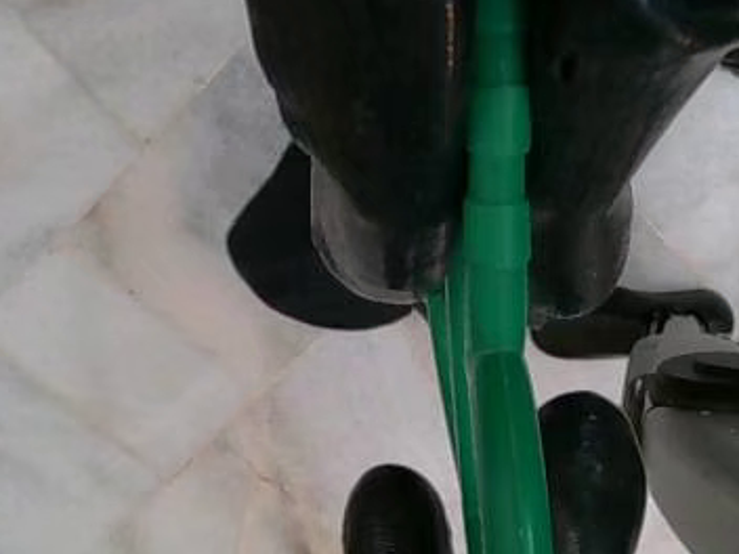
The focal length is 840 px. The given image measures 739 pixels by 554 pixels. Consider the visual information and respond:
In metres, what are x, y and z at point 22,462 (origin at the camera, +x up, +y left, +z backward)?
(-0.195, 0.363, -0.876)

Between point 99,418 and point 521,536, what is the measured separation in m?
0.846

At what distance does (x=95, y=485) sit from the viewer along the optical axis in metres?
0.873

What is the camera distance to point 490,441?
0.072 m

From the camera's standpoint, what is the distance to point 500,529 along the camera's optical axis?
0.070m

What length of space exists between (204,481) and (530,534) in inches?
32.82

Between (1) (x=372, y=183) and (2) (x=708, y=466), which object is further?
(2) (x=708, y=466)

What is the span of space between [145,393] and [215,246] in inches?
6.71

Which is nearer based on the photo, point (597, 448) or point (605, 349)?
point (597, 448)

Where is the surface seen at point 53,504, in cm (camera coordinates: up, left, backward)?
(-24.2, 33.4, -88.3)

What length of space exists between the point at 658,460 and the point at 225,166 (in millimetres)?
516

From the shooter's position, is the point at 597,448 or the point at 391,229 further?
the point at 597,448

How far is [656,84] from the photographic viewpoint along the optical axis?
6.0 centimetres

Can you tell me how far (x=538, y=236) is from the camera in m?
0.074

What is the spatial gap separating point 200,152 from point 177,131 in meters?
0.028

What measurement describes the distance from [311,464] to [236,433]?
3.27 inches

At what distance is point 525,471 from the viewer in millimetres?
70

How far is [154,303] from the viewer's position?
32.48 inches

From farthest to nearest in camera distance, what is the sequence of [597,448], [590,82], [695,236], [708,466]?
[695,236], [708,466], [597,448], [590,82]

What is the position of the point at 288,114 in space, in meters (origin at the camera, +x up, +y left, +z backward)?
(0.013, 0.006, -0.070)

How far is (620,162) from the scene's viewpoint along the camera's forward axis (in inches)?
2.66

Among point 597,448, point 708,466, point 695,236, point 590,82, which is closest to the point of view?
point 590,82

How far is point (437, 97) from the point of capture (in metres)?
0.062
